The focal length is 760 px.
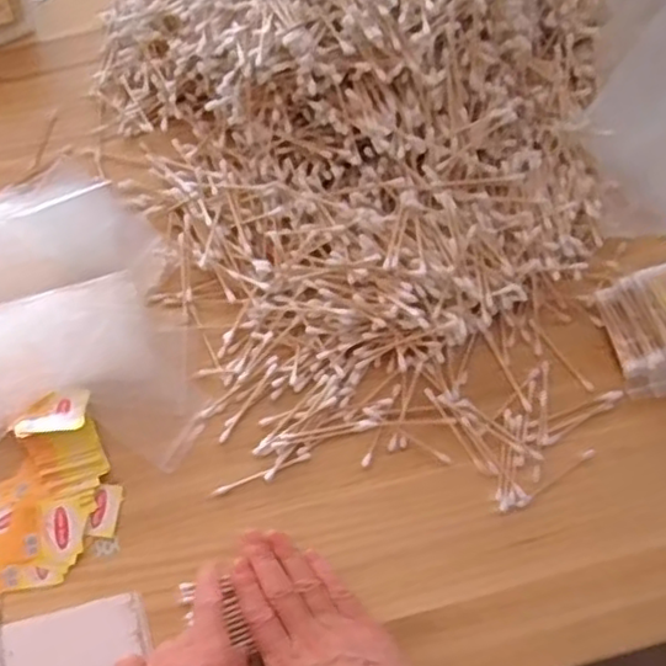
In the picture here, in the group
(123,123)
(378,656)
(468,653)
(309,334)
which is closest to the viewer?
(378,656)

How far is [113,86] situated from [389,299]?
318mm

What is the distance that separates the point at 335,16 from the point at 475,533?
37.9cm

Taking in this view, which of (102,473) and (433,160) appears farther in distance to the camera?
(433,160)

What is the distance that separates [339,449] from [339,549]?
0.071 m

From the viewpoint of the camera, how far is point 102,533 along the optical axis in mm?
479

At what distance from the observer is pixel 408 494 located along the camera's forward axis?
1.702 feet

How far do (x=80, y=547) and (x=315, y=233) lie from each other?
0.285m

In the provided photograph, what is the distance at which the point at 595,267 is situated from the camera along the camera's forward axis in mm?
618

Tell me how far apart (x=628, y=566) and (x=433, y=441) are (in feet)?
0.491

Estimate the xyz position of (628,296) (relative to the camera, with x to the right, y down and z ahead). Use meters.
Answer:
(0.200, -0.018, 0.577)

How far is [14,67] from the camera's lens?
69.9 centimetres

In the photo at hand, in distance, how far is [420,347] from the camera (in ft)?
1.850

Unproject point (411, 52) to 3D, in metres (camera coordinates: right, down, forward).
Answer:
(0.049, -0.186, 0.593)

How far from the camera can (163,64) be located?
0.663 meters

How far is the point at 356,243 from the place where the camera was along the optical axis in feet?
1.868

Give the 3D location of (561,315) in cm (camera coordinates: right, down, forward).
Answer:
(16.4, -0.6, 60.2)

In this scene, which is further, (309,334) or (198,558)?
(309,334)

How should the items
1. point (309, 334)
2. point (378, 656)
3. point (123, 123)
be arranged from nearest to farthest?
point (378, 656) → point (309, 334) → point (123, 123)

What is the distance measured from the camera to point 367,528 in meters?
0.502

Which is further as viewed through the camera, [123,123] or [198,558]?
[123,123]

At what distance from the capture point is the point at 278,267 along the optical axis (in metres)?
0.588
